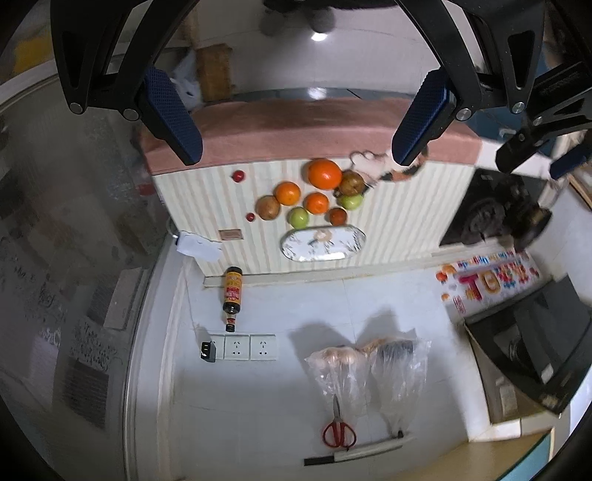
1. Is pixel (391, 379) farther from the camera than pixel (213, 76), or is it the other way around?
Pixel (213, 76)
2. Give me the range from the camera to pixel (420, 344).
20.5 inches
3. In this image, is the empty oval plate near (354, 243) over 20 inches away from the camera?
Yes
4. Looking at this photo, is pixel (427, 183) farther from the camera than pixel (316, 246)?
No
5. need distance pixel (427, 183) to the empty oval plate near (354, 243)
12.5 inches
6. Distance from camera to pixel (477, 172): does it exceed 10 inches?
Yes
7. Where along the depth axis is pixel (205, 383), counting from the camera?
22.5 inches
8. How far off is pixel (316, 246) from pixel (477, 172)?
24.6 inches
